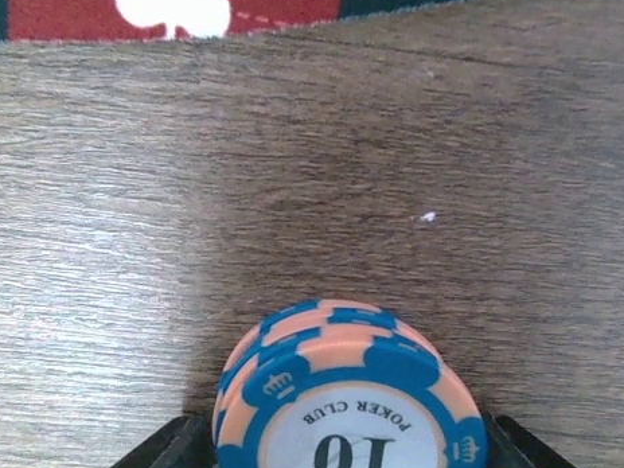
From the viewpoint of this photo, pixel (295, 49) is 7.7 centimetres away.
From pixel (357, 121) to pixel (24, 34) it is 4.8 centimetres.
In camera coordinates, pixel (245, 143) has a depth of 8.1 centimetres.
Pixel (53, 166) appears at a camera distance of 8.3 centimetres.
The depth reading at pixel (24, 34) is 7.5 centimetres.
